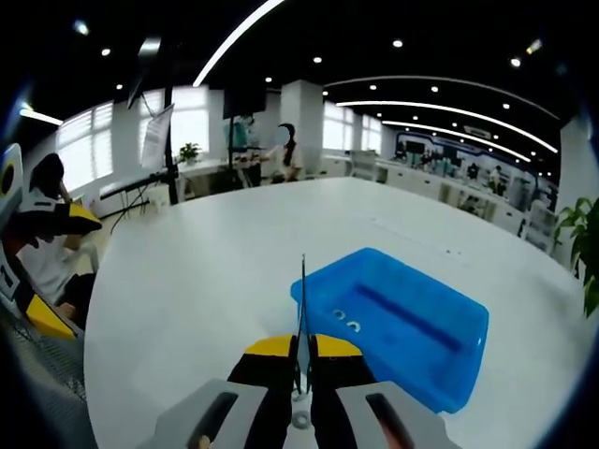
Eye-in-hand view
the depth at the blue container @ 426,323? Report lengths in metres. Digits only.
Answer: 0.17
the depth at the surface at 328,206? Report lengths in metres. Digits only.
Answer: 0.54
the depth at the surface at 426,160? Report lengths in metres. Digits only.
Answer: 4.11
